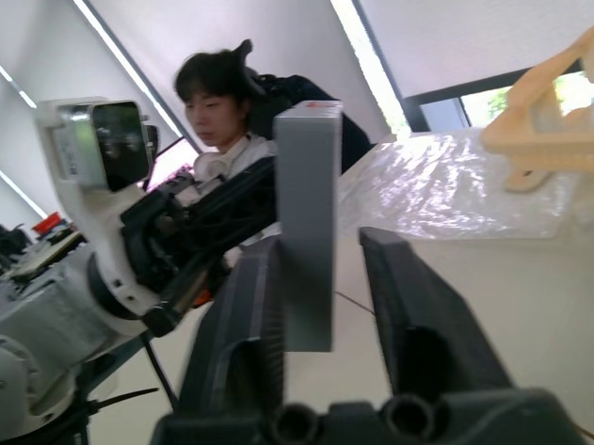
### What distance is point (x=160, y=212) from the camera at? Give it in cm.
16.7 cm.

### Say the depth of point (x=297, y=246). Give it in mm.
102 mm.

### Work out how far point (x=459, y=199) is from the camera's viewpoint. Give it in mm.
478 mm.

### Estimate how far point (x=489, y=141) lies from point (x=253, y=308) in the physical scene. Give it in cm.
42.5 cm.

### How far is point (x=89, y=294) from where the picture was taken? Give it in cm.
18.7 cm.

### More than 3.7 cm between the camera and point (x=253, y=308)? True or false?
True.

